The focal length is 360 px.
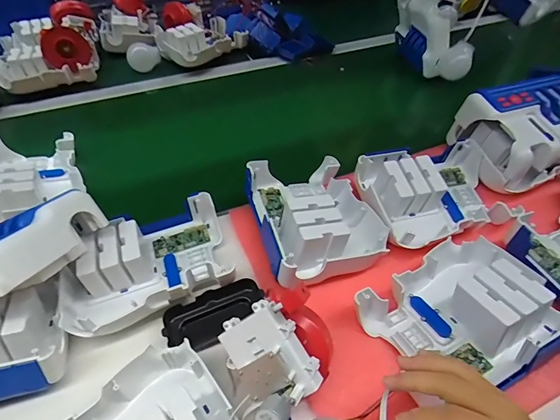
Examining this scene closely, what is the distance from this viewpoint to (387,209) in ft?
1.606

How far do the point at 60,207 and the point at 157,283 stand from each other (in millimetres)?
133

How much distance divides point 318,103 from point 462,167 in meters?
0.547

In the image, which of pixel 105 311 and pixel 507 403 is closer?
pixel 507 403

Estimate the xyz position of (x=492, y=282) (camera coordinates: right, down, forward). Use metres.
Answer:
(0.212, 0.072, 0.364)

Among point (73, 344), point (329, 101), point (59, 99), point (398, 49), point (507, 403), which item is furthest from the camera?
point (329, 101)

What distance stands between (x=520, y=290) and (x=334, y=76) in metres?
0.708

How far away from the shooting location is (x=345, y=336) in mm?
389

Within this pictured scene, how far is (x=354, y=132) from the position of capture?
995 mm

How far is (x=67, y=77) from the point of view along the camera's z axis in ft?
2.498

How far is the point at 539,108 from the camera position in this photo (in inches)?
20.08

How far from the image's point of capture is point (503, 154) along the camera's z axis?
0.511m

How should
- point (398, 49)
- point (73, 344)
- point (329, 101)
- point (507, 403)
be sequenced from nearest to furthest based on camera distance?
point (507, 403), point (73, 344), point (398, 49), point (329, 101)

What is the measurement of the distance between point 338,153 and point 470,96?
0.583 meters

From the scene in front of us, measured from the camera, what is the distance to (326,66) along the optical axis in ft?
2.975

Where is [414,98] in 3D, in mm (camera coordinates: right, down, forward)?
(312, -258, 843)

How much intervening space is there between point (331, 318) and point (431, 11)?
613 mm

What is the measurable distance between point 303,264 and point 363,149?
2.235ft

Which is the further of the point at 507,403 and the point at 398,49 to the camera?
the point at 398,49

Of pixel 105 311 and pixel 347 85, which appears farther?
pixel 347 85

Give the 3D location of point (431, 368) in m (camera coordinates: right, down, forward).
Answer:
(0.114, 0.119, 0.274)

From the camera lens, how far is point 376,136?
96.2 centimetres

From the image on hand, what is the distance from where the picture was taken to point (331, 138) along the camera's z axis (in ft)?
3.478
